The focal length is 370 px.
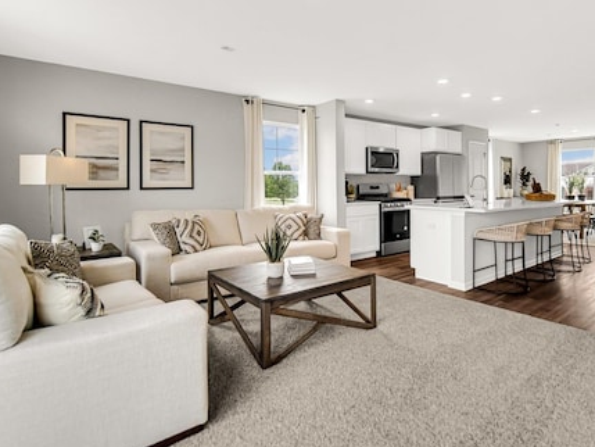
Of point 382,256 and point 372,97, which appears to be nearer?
point 372,97

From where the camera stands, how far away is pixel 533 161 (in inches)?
393

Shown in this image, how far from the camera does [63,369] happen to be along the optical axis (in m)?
1.56

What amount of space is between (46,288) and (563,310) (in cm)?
385

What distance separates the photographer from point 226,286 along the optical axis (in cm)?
286

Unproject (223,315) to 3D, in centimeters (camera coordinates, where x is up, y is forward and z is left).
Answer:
(-77, 330, 59)

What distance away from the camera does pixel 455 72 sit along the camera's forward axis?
3824 mm

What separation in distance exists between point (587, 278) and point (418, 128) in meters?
4.18

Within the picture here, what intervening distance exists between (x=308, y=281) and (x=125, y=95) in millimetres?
3143

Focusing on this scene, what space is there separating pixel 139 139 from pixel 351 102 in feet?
9.52

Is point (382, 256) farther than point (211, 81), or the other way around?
point (382, 256)

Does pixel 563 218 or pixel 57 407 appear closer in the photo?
pixel 57 407

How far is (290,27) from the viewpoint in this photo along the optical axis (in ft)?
9.28

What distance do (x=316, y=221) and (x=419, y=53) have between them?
2.43 metres

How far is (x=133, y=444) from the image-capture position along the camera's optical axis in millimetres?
1719

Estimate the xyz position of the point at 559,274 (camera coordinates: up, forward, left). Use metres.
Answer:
(-0.66, 4.47, -3.42)

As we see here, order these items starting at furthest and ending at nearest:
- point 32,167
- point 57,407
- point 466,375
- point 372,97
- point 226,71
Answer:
point 372,97 → point 226,71 → point 32,167 → point 466,375 → point 57,407

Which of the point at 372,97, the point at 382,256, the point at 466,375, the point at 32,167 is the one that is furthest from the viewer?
the point at 382,256

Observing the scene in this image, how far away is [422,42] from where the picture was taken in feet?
9.90

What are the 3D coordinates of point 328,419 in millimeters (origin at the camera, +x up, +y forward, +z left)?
(-963, 1901, -167)

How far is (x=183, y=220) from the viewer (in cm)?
424

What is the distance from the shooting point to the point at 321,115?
5.55 meters

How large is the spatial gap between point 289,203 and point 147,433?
162 inches
